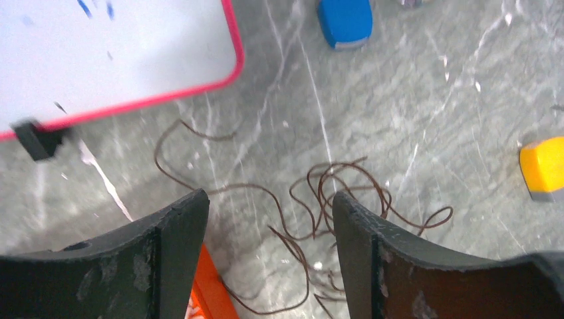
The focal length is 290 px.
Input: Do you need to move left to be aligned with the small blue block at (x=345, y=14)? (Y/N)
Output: N.
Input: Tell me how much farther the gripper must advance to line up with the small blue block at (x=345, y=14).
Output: The small blue block at (x=345, y=14) is 17.6 cm ahead.
